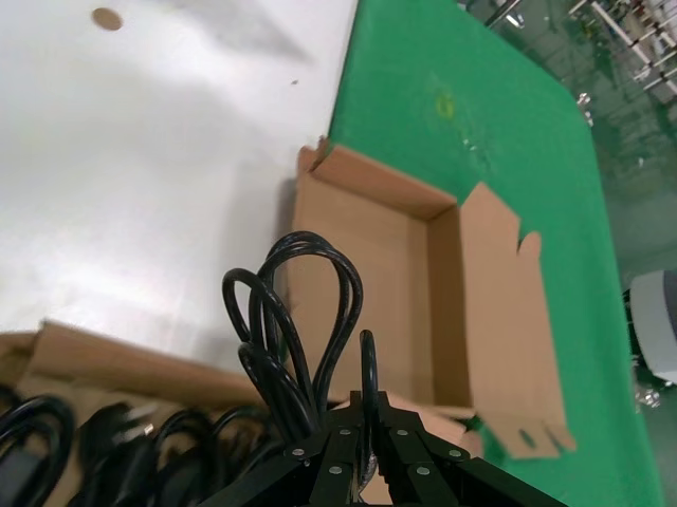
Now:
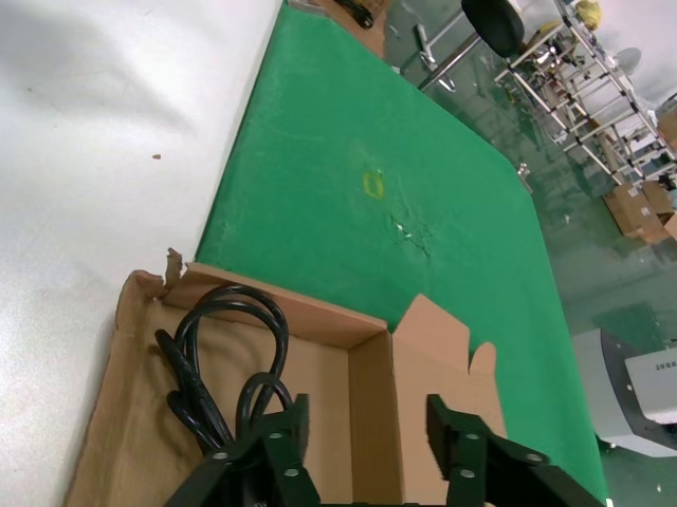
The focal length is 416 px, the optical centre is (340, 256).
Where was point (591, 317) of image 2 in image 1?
[659, 264]
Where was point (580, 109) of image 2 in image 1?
[668, 40]
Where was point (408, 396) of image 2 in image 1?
[470, 248]
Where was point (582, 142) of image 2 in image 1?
[667, 77]
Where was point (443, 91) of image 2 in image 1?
[511, 27]
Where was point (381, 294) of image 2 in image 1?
[450, 188]
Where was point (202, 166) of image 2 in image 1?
[323, 89]
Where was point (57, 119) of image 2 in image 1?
[236, 56]
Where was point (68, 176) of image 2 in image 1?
[247, 94]
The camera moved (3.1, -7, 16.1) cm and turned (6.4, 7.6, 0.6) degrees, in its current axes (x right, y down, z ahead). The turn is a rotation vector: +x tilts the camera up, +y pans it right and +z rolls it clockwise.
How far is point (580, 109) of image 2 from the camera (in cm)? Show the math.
Same point in image 1: (668, 40)
Lens distortion: small
Without the rotation = (668, 40) rotated by (-6.4, -7.6, -0.6) degrees = (572, 109)
Parallax in x = 572 − 580 = -8 px, too small to triangulate
Estimated depth ≈ 418.5 cm
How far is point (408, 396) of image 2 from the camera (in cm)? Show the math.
Same point in image 1: (470, 248)
Lens distortion: small
Without the rotation = (470, 248) rotated by (-6.4, -7.6, -0.6) degrees = (412, 293)
Parallax in y = 293 − 396 = -103 px
Pixels from centre = 293 − 256 = 37 px
Depth = (focal length × move down − pixels from centre × move ahead) ÷ parallax = (416 × (-7) − 37 × 16.1) ÷ (-103) = (-2912 − 595.7) ÷ (-103) = -3507.7 ÷ (-103) = 34.1 cm
